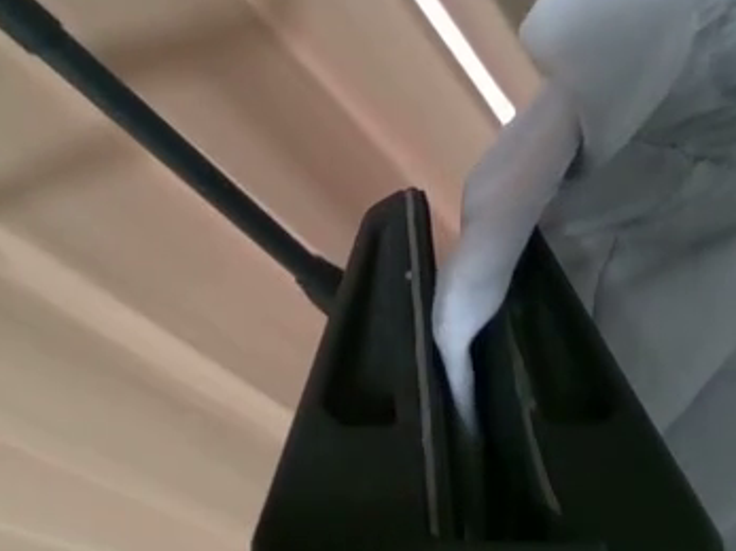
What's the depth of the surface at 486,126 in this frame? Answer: Estimated at 0.649 m.
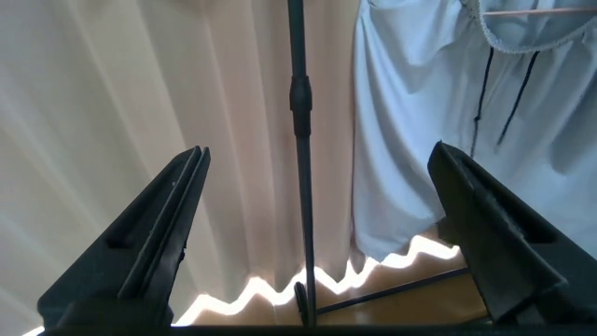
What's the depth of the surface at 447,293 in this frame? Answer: Estimated at 1.071 m.
